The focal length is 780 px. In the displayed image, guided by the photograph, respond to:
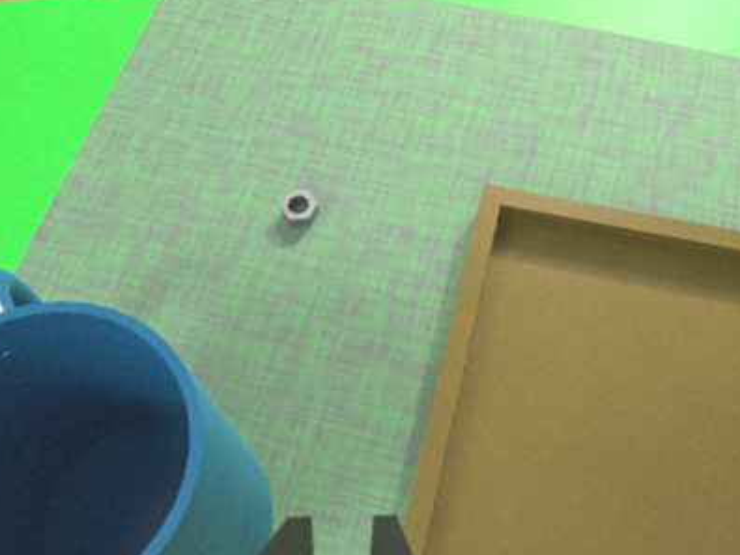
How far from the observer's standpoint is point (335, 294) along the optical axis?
0.30m

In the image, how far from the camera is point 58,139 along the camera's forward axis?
34.4 cm

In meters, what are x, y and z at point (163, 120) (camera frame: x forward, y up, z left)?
(0.344, 0.066, 0.087)

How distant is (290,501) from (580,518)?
0.10 meters

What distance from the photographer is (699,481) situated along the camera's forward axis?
25.4 cm

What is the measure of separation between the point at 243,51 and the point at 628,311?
20.2cm

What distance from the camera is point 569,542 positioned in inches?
9.76

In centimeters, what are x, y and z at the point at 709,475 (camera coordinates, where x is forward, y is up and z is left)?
(25.5, -6.7, -11.5)

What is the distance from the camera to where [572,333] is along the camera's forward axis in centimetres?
28.3

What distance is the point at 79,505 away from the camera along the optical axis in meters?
0.27

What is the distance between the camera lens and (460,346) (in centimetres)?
27.1

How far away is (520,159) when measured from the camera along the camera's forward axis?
12.75 inches
